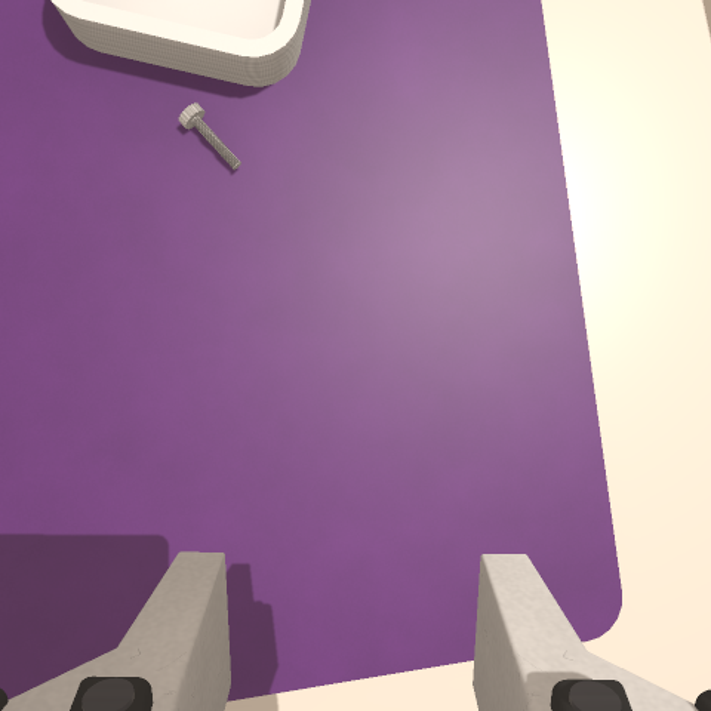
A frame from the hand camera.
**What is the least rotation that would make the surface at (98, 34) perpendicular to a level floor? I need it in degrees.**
0

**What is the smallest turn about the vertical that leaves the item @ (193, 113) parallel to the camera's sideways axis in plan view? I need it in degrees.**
47

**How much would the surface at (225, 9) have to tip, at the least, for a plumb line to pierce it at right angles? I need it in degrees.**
0

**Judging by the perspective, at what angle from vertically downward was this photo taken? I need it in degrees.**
5

